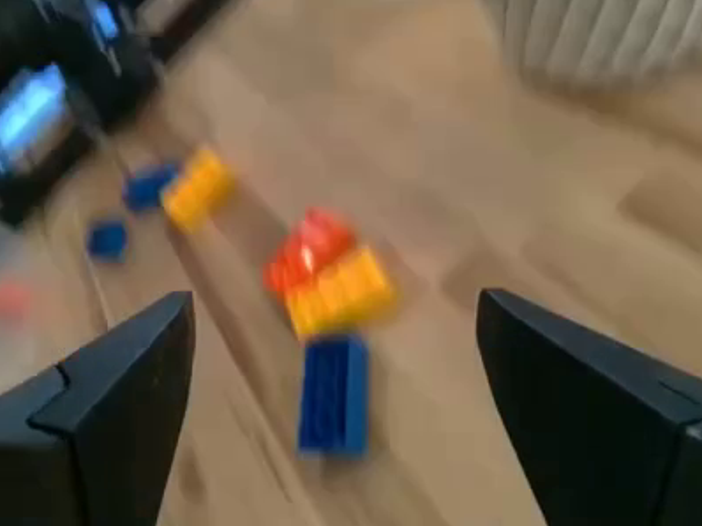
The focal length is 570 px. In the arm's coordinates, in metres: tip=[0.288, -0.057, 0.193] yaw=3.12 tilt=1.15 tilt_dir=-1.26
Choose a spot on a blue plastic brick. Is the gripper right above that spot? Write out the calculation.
Blue plastic brick: at (334, 396)
Where the gripper would land: (593, 509)
Offset right in the picture ≈ -0.111 m
Offset up in the picture ≈ 0.068 m
Picture right, in the arm's axes = (cos(yaw), sin(yaw)) = (cos(3.12), sin(3.12)) = (-1.000, 0.022)
Picture up, in the arm's axes = (-sin(yaw), cos(yaw)) = (-0.022, -1.000)
Move = offset right × picture right + offset up × picture up = -0.111 × (-1.000, 0.022) + 0.068 × (-0.022, -1.000) = (0.110, -0.070) m
Goal = tip + move = (0.288, -0.057) + (0.110, -0.070) = (0.398, -0.127) m
Distance to move = √(0.110² + (-0.070)²) = 0.130 m
Lined up (within 0.02 m)? 0.130 ≥ 0.02, so no
